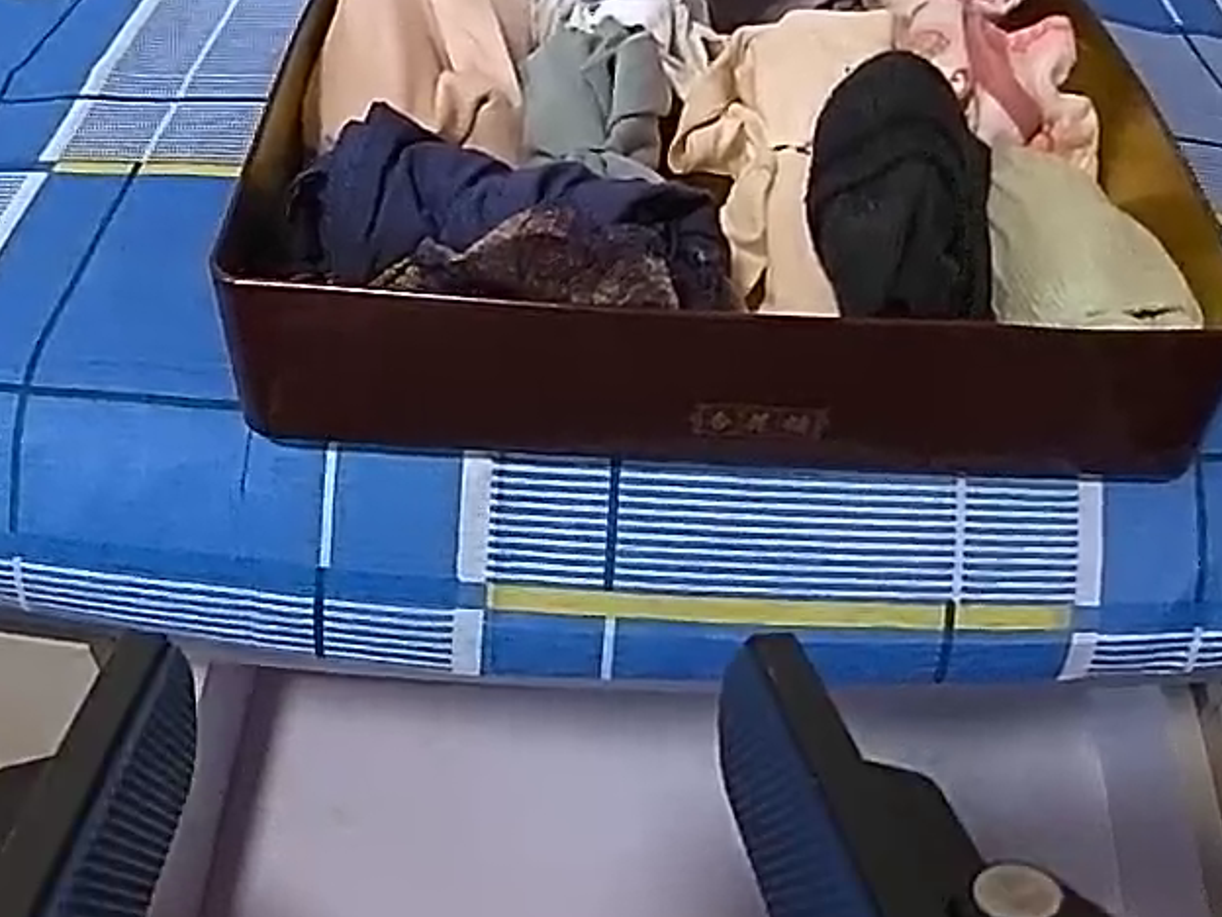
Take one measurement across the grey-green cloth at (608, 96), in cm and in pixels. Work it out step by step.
Actual size: about 4.7 cm
Edge pixels: (520, 83), (669, 106)
Apparent size = sqrt((669 - 520)^2 + (106 - 83)^2) = 151 px
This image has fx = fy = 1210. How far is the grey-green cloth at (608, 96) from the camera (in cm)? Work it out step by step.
Depth = focal length * actual size / apparent size = 1210 * 4.7 / 151 = 37.7 cm
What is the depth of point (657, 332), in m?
0.282
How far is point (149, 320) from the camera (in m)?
0.358
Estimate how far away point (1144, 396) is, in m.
0.277
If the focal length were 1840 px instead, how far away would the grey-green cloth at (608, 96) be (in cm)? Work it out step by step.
Depth = focal length * actual size / apparent size = 1840 * 4.7 / 151 = 57.3 cm
